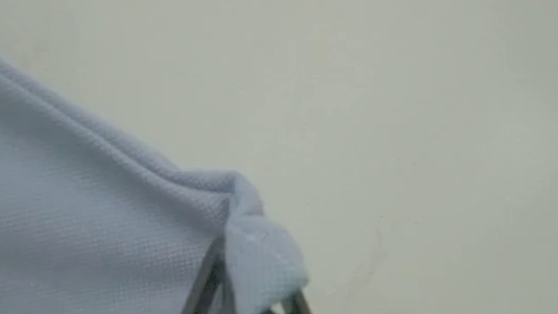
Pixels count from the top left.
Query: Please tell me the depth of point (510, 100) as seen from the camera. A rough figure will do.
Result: Around 10 inches.
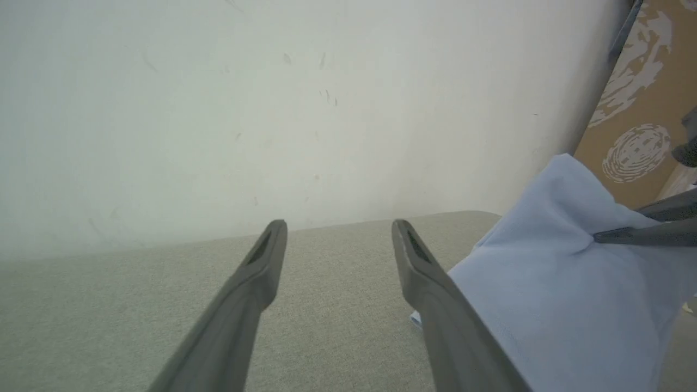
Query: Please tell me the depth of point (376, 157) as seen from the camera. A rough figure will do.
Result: Around 24 inches.
